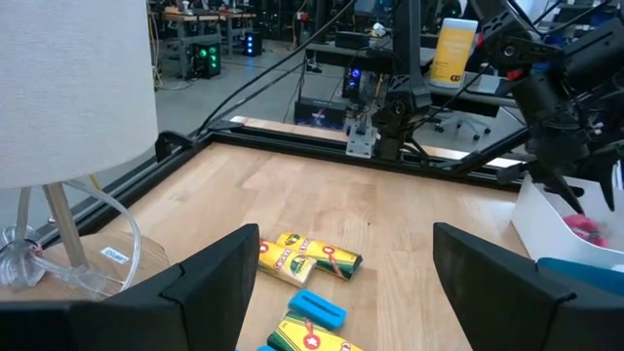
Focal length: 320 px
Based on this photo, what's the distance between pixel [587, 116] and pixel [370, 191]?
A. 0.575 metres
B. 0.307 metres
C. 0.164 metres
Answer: B
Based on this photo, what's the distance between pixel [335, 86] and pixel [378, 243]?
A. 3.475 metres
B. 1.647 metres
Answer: A
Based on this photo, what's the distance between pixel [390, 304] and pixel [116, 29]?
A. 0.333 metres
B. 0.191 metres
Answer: A
